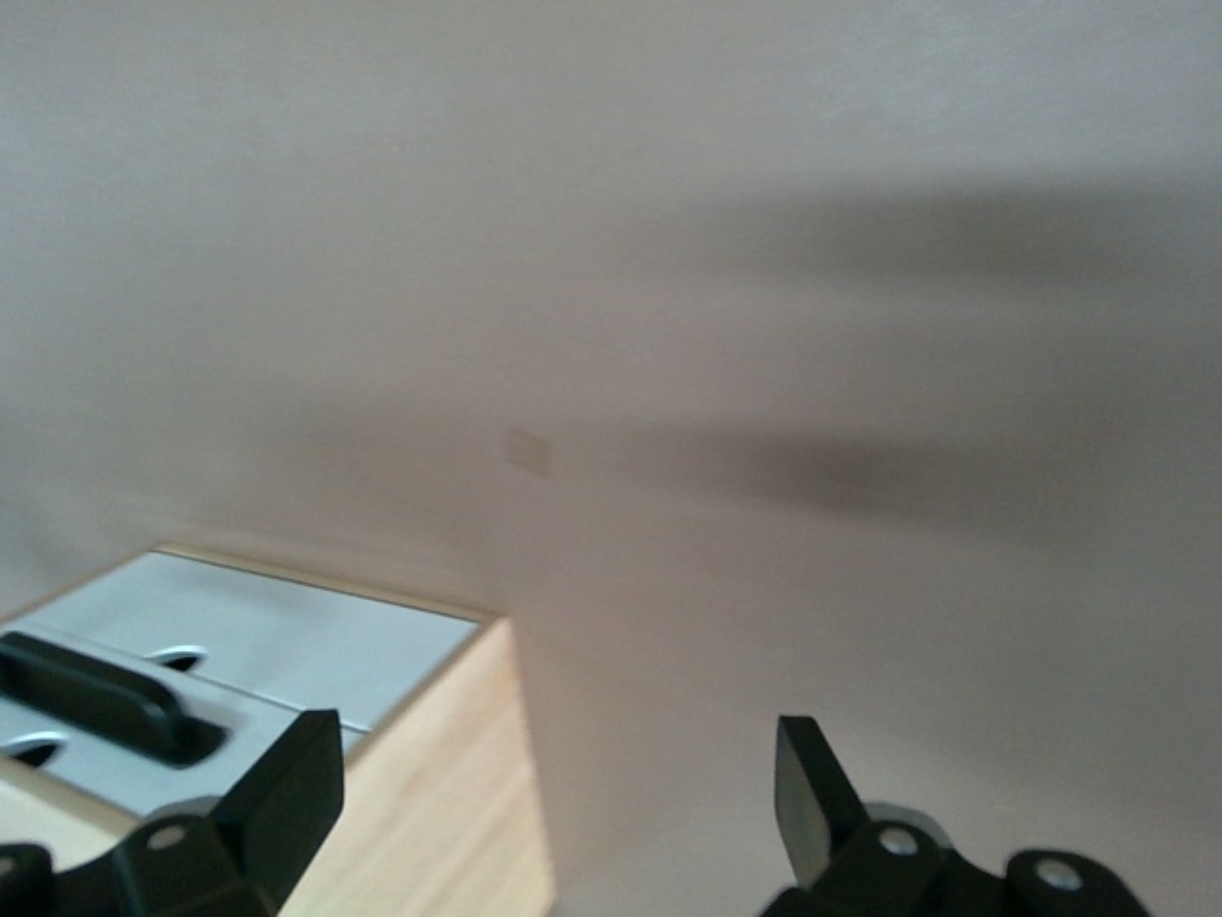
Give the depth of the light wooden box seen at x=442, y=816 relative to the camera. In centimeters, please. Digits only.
41.9
